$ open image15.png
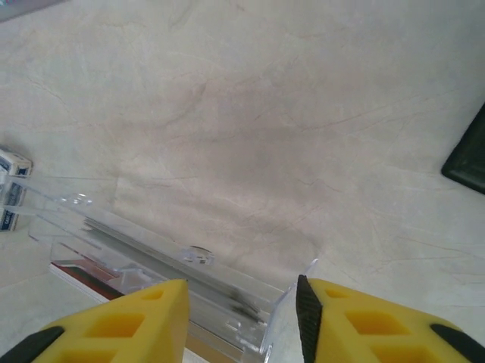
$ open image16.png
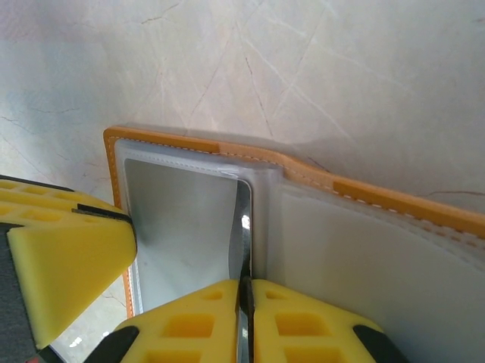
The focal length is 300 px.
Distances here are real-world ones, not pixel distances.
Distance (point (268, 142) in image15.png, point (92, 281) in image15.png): 0.172 m.
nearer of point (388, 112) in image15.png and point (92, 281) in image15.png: Point (388, 112) in image15.png.
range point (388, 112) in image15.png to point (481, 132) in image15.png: 0.050 m.
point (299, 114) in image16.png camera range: 0.077 m.
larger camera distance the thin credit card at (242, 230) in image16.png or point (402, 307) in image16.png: The thin credit card at (242, 230) in image16.png.
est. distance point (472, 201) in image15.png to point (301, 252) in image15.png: 0.108 m.
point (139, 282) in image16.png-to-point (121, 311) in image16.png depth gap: 0.046 m.
